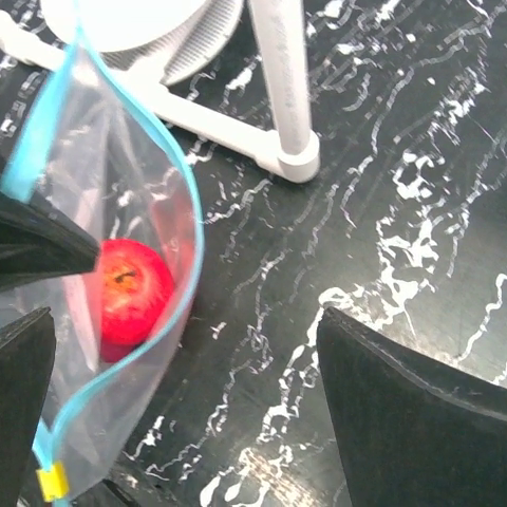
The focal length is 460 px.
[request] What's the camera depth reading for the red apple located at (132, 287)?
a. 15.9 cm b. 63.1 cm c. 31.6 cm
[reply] c.
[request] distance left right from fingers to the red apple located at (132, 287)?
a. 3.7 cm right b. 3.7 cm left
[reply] b.
